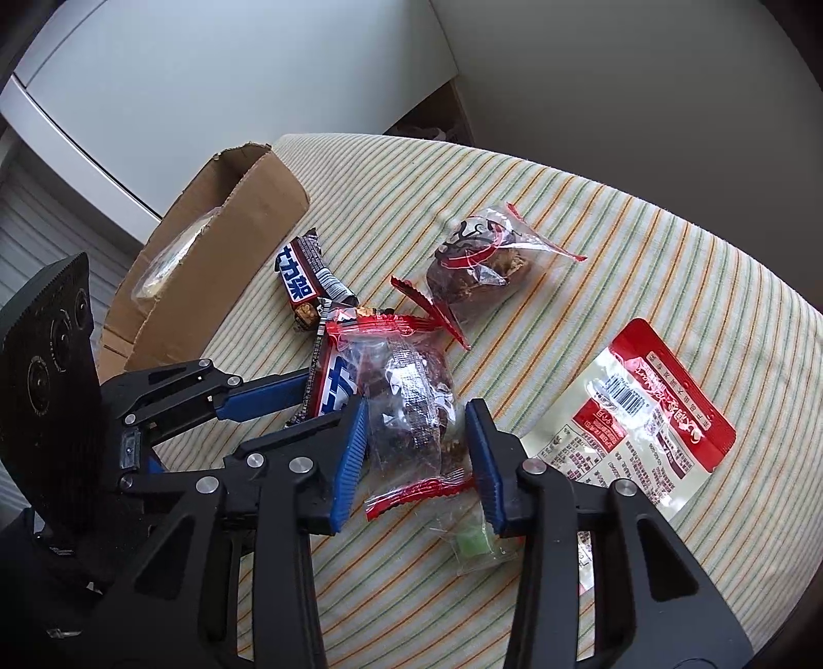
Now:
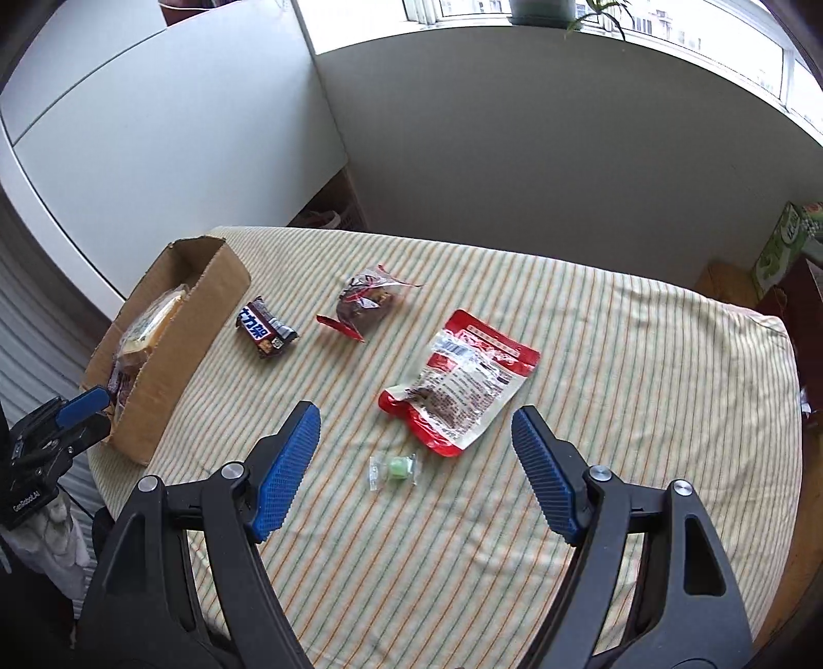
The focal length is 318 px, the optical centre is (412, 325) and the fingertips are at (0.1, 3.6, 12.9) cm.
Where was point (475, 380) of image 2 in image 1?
[643, 468]
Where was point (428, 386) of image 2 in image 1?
[570, 471]
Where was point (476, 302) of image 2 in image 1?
[662, 310]
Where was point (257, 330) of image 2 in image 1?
[297, 285]
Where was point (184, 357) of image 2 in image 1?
[205, 307]
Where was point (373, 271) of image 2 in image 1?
[501, 214]
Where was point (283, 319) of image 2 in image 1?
[341, 272]
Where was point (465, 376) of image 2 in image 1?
[632, 459]
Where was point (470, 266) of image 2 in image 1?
[655, 239]
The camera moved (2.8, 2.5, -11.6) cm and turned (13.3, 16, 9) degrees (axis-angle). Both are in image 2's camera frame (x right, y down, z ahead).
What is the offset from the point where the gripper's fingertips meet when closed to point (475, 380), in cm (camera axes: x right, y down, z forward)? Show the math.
Same point in image 1: (643, 468)
Lens distortion: too large to triangulate
Depth by eye ≈ 21.1 cm
Right of the camera ≈ 4.3 cm
Down from the camera ≈ 3.8 cm
Offset = (right, down, depth) − fingertips = (4.3, 3.8, 21.1) − (0.1, 3.6, 12.9) = (4.2, 0.2, 8.2) cm
Would closing now pinch that exact spot? no
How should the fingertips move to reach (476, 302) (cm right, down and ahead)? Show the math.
Same point in image 1: (662, 310)
Lens distortion: too large to triangulate
Depth by eye ≈ 25.7 cm
Right of the camera = (x − centre x) × depth ÷ focal length = (476 − 412) × 25.7 ÷ 318 = 5.2 cm
Down from the camera = (y − centre y) × depth ÷ focal length = (302 − 325) × 25.7 ÷ 318 = -1.9 cm
Offset = (right, down, depth) − fingertips = (5.2, -1.9, 25.7) − (0.1, 3.6, 12.9) = (5.1, -5.5, 12.8) cm
Would closing now pinch that exact spot? no
